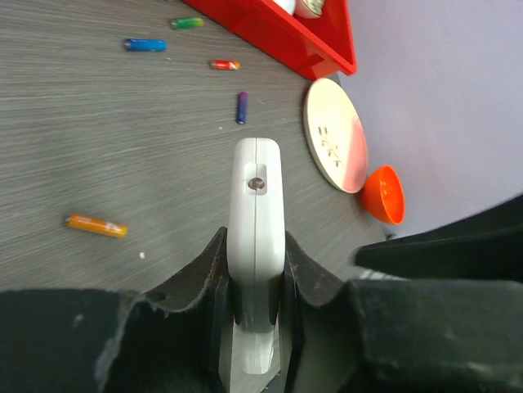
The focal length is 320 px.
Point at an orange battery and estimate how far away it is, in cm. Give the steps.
Pixel: (77, 221)
Edge pixels: (66, 219), (126, 233)
Apparent size = √((126 − 66)² + (233 − 219)²) = 62 px
Real size ≈ 4.4 cm
Distance = focal length × real size / apparent size = 320 × 4.4 / 62 = 22.7 cm
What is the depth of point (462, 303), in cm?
3.4
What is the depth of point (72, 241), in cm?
23.8
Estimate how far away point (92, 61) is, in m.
0.275
